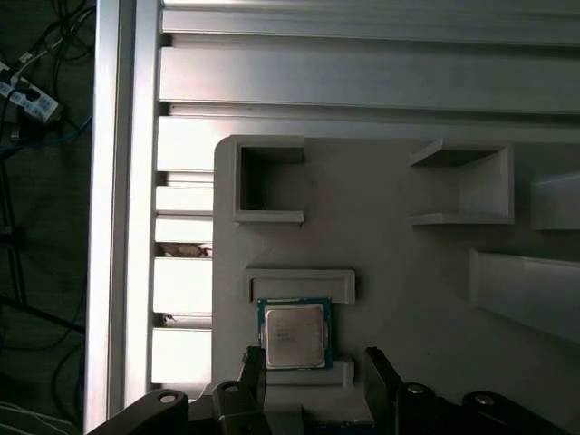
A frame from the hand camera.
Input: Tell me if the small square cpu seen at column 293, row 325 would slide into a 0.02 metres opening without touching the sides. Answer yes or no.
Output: No.
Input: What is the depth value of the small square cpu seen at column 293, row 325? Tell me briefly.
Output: The depth of the small square cpu seen at column 293, row 325 is 18.1 centimetres.
